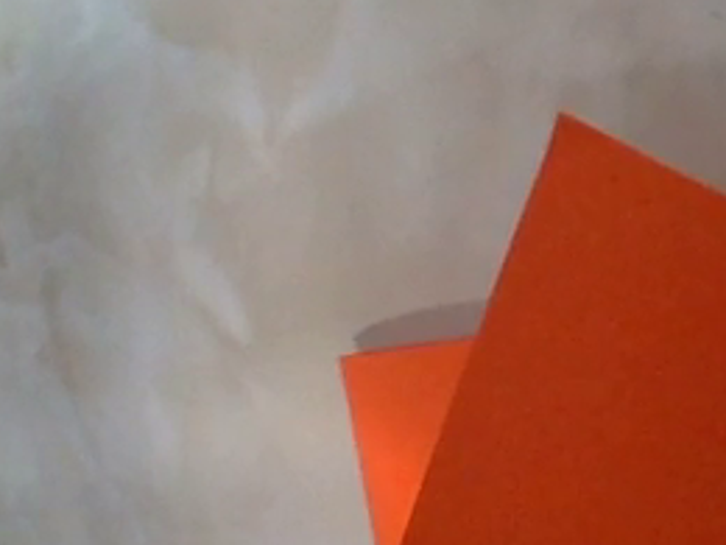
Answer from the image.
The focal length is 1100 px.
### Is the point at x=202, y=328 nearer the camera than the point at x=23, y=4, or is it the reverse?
the point at x=202, y=328

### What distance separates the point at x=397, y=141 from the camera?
about 12 centimetres

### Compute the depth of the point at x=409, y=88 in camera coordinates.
about 12 centimetres

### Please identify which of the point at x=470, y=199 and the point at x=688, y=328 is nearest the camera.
the point at x=688, y=328

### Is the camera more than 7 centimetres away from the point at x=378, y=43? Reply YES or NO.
YES

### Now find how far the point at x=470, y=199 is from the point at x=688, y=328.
about 4 centimetres

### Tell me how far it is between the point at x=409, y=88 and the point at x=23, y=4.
about 9 centimetres

